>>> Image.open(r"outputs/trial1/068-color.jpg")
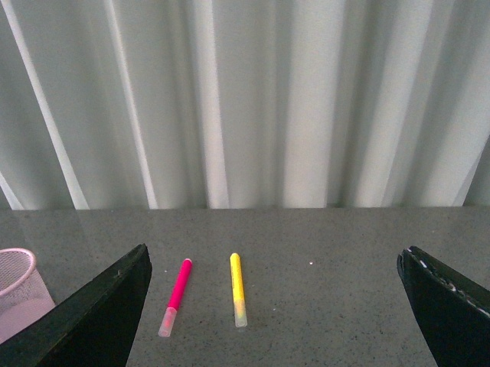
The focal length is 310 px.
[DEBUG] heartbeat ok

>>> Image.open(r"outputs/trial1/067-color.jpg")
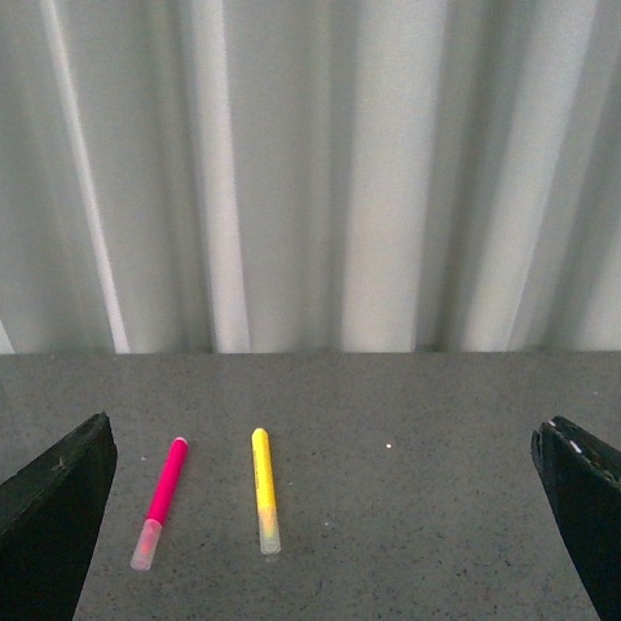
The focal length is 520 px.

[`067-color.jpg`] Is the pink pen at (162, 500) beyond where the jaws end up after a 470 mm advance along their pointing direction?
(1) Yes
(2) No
(2)

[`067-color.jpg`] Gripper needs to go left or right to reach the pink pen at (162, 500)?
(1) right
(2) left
(2)

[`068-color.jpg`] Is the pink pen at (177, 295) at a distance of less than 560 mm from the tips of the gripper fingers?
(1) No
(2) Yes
(2)

